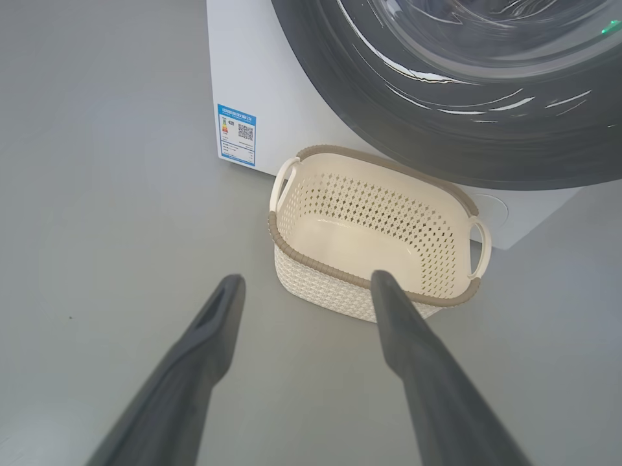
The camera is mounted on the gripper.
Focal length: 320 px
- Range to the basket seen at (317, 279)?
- 36.3cm
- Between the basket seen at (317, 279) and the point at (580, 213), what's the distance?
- 70.2cm
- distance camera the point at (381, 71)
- 34.5cm
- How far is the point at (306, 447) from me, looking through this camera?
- 35.2cm
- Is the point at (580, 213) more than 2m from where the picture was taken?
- no
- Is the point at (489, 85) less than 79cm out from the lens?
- yes
